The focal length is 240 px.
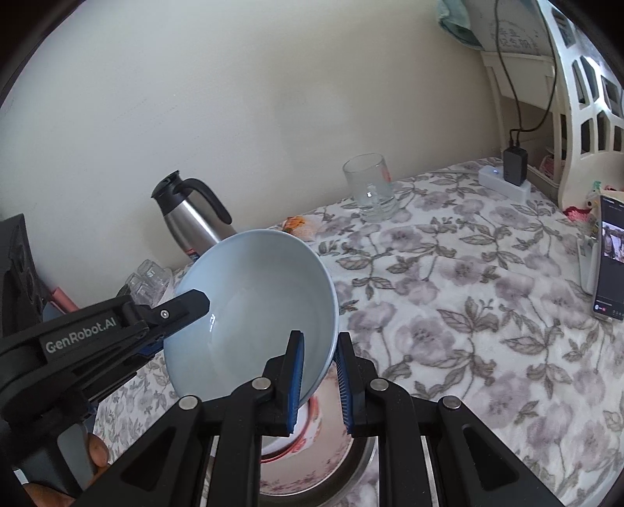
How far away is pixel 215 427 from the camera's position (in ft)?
0.205

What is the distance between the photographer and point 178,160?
494 millimetres

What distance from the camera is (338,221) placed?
1.644 ft

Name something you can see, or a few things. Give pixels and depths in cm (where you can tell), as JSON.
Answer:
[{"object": "jug", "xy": [191, 218], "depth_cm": 44.4}, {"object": "glass mug", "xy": [371, 187]}, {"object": "pale blue bowl", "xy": [257, 307], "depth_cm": 16.5}]

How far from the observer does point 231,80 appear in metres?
0.375

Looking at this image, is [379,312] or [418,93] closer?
[379,312]

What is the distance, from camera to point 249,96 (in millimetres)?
405

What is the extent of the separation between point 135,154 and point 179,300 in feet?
2.112

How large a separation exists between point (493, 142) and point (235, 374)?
2.404 feet

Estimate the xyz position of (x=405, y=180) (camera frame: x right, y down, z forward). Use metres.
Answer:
(0.208, -0.221, 0.503)

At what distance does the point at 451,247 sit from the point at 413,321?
141 mm

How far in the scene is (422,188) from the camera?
456 mm

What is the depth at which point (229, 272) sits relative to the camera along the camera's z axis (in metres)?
0.164

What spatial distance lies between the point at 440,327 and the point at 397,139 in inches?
17.26

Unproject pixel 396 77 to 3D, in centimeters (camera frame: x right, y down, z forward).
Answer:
(17.5, -43.4, 36.9)

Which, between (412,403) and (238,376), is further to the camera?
(238,376)

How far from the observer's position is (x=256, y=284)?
167mm

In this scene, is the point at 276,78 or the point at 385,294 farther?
the point at 276,78
